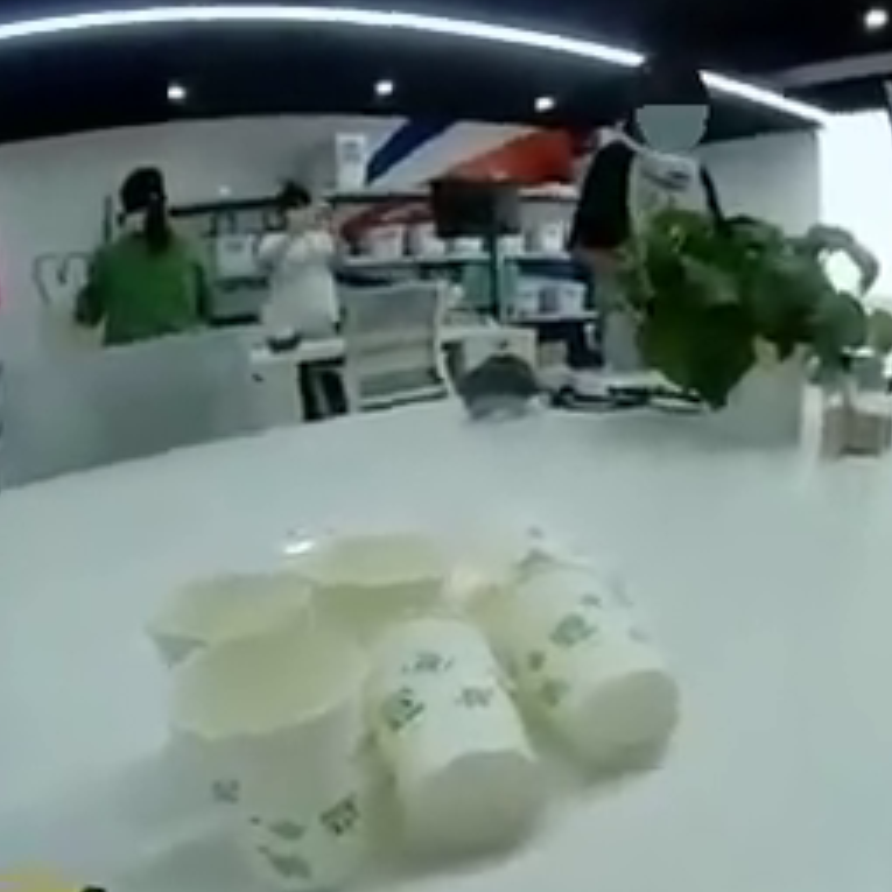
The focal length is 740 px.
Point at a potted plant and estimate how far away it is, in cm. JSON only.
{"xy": [732, 299], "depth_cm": 79.9}
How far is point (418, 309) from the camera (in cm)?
313.8
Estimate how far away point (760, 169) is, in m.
5.808
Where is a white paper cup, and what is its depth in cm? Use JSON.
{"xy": [439, 701], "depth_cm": 27.4}
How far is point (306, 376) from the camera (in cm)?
293.0
